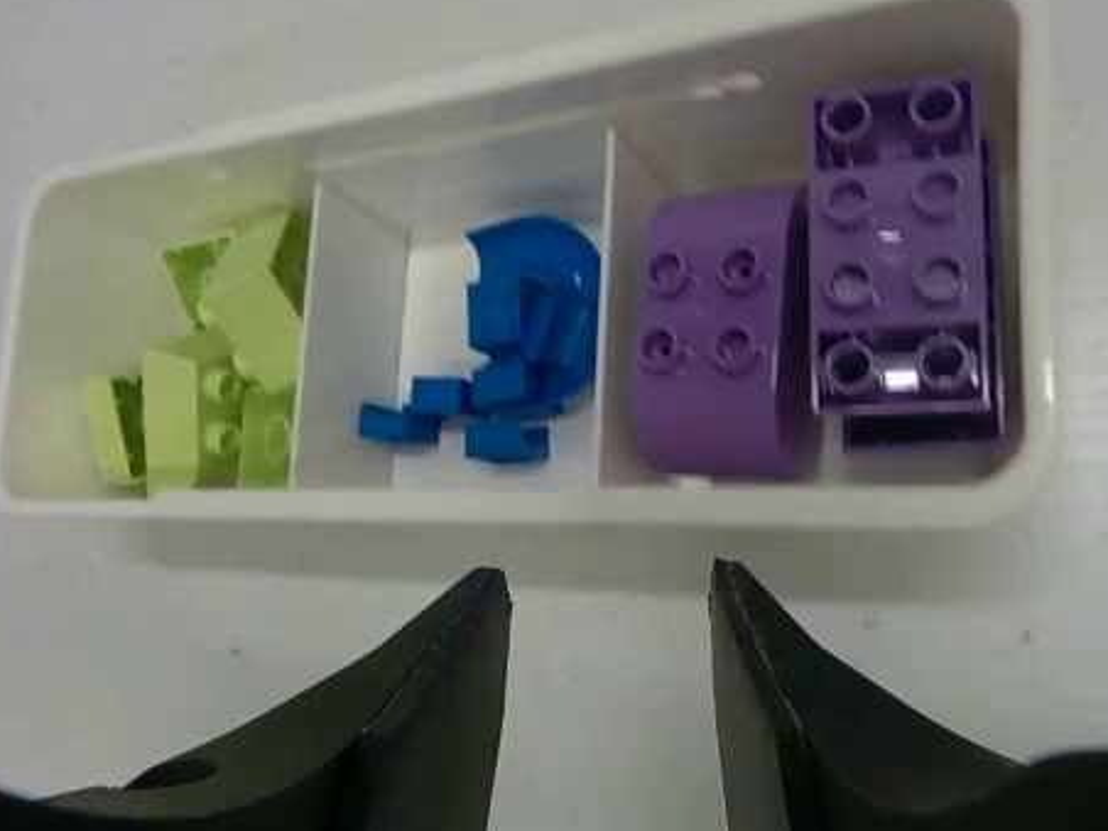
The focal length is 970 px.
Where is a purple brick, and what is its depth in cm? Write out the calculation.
Location: (913, 121)
Edge pixels: (891, 87), (899, 160)
Size in pixels = √((899 − 891)² + (160 − 87)²) = 73 px
Physical size ≈ 1.4 cm
Distance = focal length × physical size / size in pixels = 970 × 1.4 / 73 = 18.6 cm
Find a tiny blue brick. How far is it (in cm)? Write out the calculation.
Location: (388, 427)
Edge pixels: (358, 419), (437, 434)
Size in pixels = √((437 − 358)² + (434 − 419)²) = 80 px
Physical size ≈ 2.2 cm
Distance = focal length × physical size / size in pixels = 970 × 2.2 / 80 = 26.7 cm
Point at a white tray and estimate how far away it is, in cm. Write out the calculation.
Location: (596, 128)
Edge pixels: (522, 57), (522, 523)
Size in pixels = 523 − 57 = 466 px
Physical size ≈ 9.7 cm
Distance = focal length × physical size / size in pixels = 970 × 9.7 / 466 = 20.2 cm
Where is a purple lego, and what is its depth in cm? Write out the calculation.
Location: (721, 403)
Edge pixels: (725, 194), (725, 474)
Size in pixels = 474 − 194 = 280 px
Physical size ≈ 5.7 cm
Distance = focal length × physical size / size in pixels = 970 × 5.7 / 280 = 19.7 cm
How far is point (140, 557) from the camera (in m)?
0.323
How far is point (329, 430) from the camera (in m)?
0.252
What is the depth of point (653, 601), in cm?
24.0
